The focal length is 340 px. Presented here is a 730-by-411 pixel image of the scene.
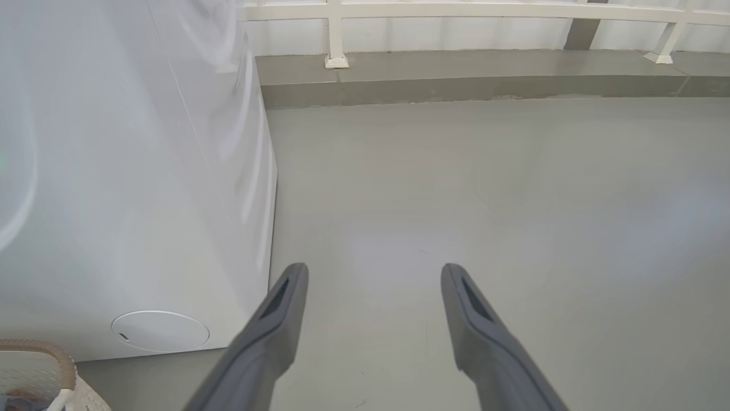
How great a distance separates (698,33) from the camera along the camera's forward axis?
112.0 cm

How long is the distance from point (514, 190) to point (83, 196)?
2.273ft

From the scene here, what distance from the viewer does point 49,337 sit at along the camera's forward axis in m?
0.359

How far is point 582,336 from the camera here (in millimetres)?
468

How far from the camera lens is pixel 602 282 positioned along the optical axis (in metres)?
0.537

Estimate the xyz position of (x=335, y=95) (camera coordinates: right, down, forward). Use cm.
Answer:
(-8.4, -30.6, 96.0)

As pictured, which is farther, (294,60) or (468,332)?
(294,60)

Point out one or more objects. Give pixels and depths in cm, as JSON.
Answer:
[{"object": "machine", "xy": [95, 178], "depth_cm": 23.6}, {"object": "round service cover", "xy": [159, 329], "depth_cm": 37.7}, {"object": "white railing", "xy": [472, 9], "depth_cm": 95.5}]

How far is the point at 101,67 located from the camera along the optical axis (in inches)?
7.40

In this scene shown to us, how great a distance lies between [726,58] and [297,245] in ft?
5.113

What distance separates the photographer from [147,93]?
20.4 cm

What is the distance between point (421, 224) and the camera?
63.0 centimetres

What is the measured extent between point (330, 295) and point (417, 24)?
911mm

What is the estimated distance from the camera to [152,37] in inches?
8.21

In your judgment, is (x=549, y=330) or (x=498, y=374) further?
(x=549, y=330)

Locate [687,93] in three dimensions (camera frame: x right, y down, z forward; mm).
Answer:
(1004, -348, 1046)

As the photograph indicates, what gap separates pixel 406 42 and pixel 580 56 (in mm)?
578

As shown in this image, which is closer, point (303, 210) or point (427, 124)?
point (303, 210)
